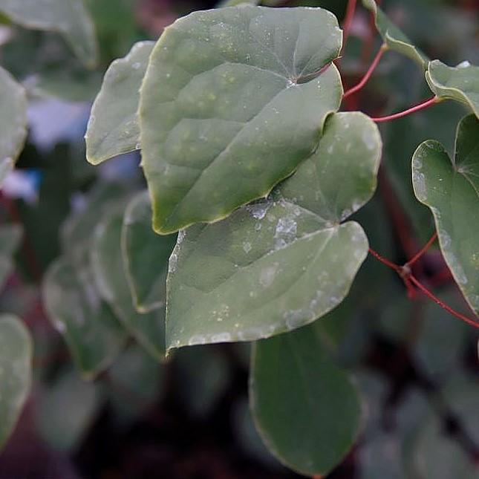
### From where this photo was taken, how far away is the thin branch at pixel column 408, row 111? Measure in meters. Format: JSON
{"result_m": 0.212}

